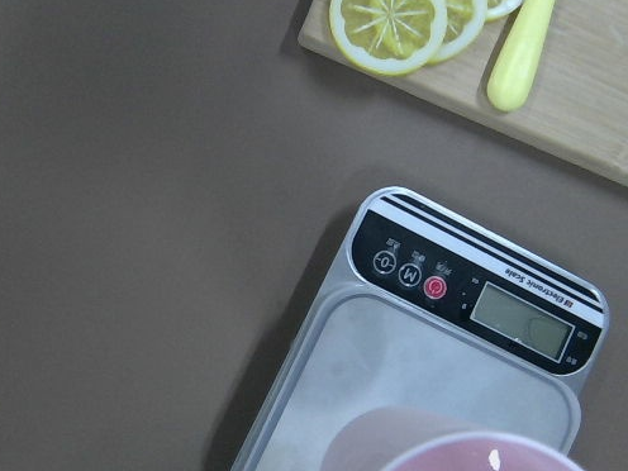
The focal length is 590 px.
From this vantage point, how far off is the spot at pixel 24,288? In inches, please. approximately 10.7 in
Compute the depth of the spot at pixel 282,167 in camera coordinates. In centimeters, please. approximately 28.9 cm
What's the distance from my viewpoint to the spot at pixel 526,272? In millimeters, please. approximately 274 mm
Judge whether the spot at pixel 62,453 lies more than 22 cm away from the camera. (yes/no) yes
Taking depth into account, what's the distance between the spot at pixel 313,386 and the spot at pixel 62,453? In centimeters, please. approximately 12.5 cm
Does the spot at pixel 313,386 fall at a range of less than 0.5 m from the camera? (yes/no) yes
